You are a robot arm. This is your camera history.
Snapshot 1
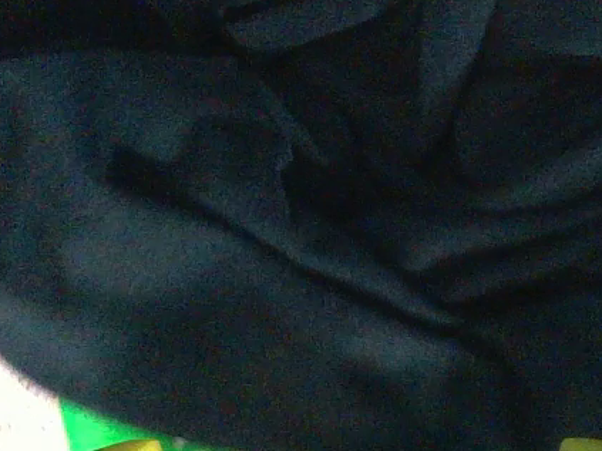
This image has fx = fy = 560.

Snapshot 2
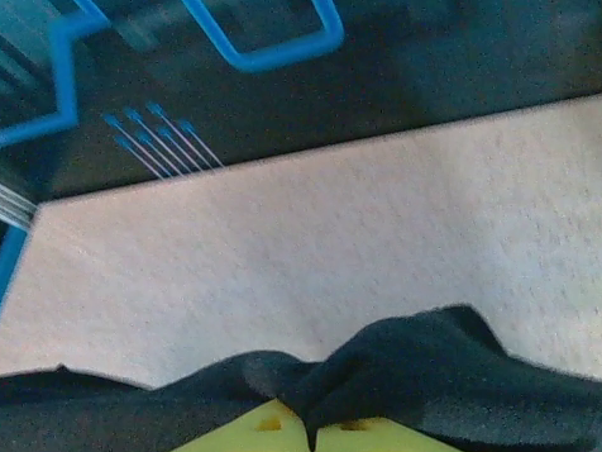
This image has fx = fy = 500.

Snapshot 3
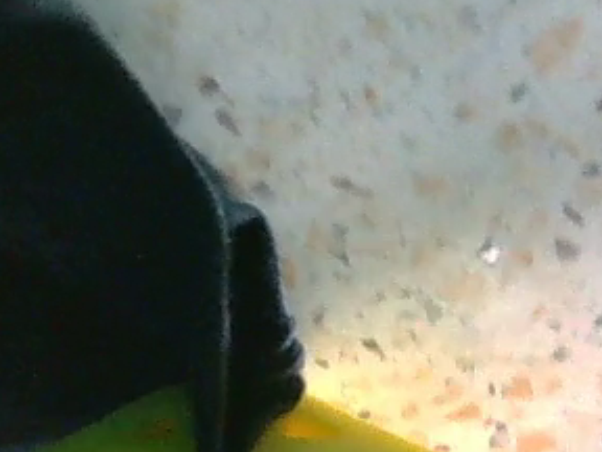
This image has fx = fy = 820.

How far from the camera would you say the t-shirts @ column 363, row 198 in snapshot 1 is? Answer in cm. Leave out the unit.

14.4

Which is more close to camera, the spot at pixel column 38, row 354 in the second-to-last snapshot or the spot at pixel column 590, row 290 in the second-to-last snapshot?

spot at pixel column 590, row 290 in the second-to-last snapshot

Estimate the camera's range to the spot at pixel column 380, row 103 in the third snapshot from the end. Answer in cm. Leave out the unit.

14.3

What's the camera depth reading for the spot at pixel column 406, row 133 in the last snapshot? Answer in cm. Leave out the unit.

7.6

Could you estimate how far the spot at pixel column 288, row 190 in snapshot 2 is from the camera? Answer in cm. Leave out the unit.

62.0

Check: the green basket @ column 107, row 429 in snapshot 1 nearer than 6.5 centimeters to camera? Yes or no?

no

